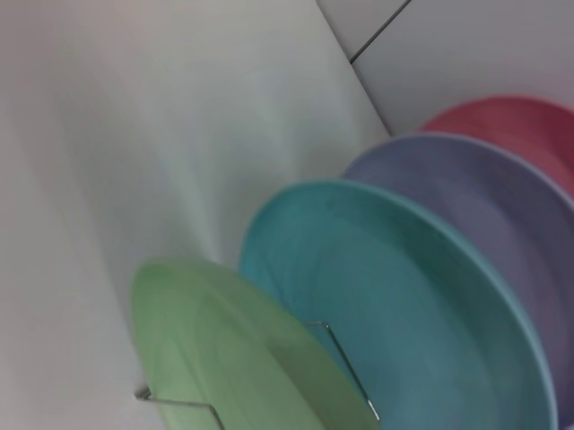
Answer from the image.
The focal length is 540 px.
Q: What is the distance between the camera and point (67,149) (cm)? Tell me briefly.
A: In camera coordinates, point (67,149) has a depth of 35.4 cm.
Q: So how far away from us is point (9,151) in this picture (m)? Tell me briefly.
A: The distance between the lens and point (9,151) is 0.337 m.
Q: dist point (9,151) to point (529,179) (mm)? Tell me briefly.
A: Measured point to point, point (9,151) and point (529,179) are 302 mm apart.
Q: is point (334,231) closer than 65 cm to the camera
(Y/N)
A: Y
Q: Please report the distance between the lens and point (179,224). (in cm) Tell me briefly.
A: Looking through the camera, point (179,224) is about 37.3 cm away.
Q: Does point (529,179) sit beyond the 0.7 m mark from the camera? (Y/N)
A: N
